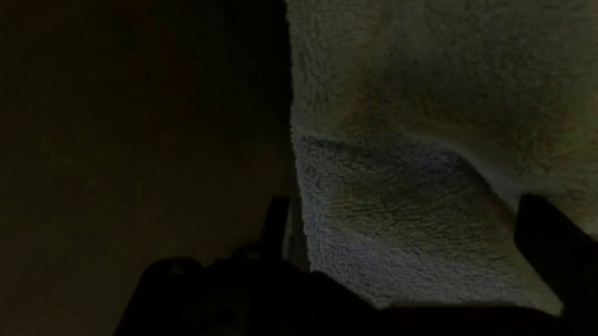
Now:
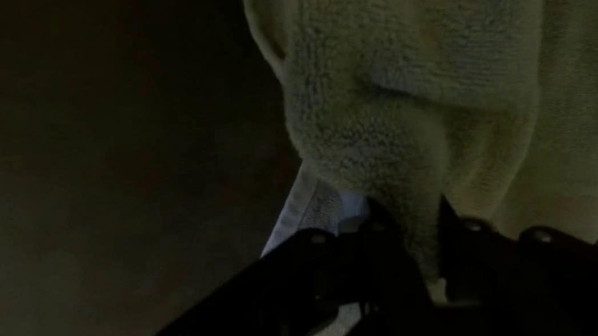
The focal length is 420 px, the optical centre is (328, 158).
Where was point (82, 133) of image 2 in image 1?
[99, 251]
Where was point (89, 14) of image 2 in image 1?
[76, 78]
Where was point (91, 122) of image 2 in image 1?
[109, 232]
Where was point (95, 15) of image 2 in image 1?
[85, 77]
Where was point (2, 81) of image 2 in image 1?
out of view
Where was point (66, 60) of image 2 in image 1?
[56, 154]
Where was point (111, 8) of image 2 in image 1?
[105, 62]
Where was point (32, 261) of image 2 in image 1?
out of view
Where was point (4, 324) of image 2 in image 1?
out of view
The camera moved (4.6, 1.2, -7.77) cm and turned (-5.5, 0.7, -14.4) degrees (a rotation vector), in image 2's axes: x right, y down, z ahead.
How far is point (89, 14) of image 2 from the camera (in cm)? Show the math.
In image 1: (76, 78)
Lens distortion: small
With the camera's turn undone = (76, 78) rotated by (5.5, -0.7, 14.4) degrees = (95, -29)
Parallax in y = -29 - 14 = -43 px
Pixels from centre = -29 - 158 = -187 px
Depth = (focal length * move down - pixels from centre * move ahead) / parallax = (420 * 1.2 - (-187) * (-7.77)) / (-43) = (504 - 1452.99) / (-43) = -948.99 / (-43) = 22.1 cm
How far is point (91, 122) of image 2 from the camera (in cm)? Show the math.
In image 1: (109, 232)
Lens distortion: small
With the camera's turn undone = (109, 232) rotated by (5.5, -0.7, 14.4) degrees = (97, 135)
Parallax in y = 135 - 122 = 13 px
Pixels from centre = 135 - 158 = -23 px
Depth = (focal length * move down - pixels from centre * move ahead) / parallax = (420 * 1.2 - (-23) * (-7.77)) / 13 = (504 - 178.71) / 13 = 325.29 / 13 = 25.0 cm
